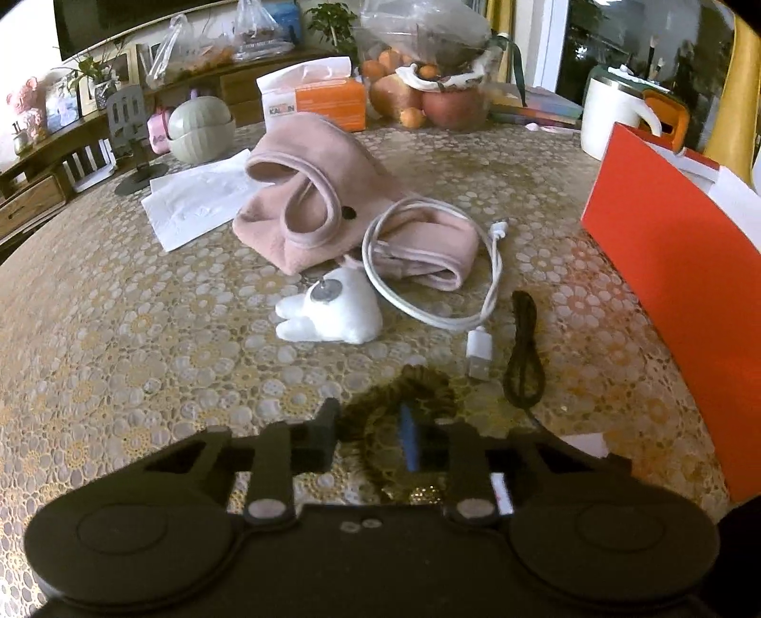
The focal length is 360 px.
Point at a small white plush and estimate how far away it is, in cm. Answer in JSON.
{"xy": [333, 317], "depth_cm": 18.3}
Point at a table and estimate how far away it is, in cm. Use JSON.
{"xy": [119, 333], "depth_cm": 20.2}
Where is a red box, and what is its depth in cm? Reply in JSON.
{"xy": [676, 266], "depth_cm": 17.4}
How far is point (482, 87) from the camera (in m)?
0.390
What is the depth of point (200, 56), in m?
1.038
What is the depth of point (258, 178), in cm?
26.0
